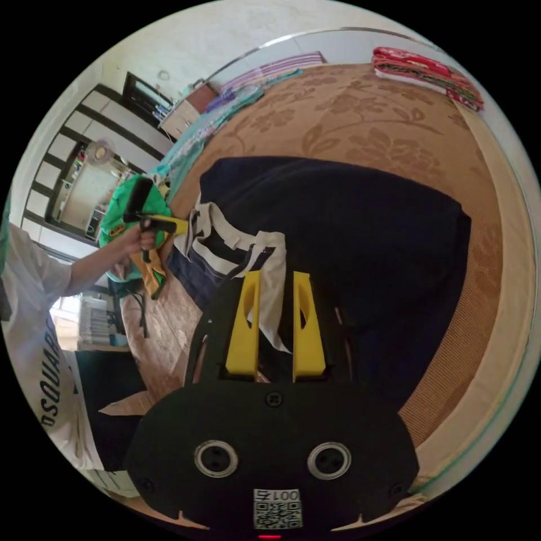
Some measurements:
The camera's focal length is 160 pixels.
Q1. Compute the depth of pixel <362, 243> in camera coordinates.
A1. Around 180 millimeters.

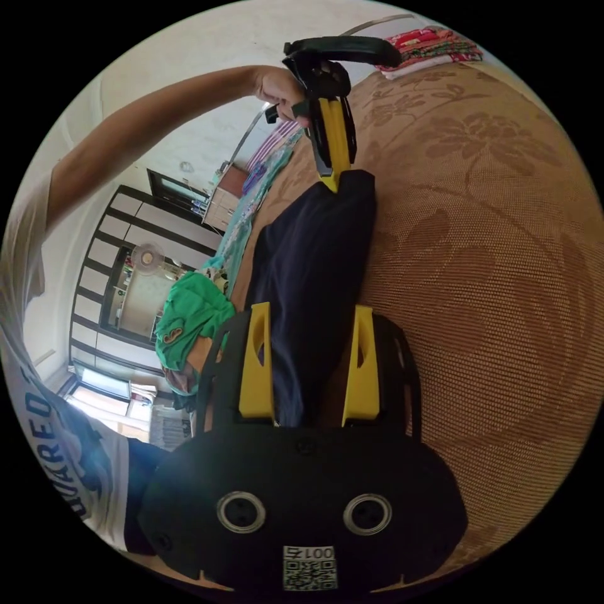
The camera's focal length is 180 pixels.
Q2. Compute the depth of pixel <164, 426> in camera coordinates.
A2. Around 1846 millimeters.

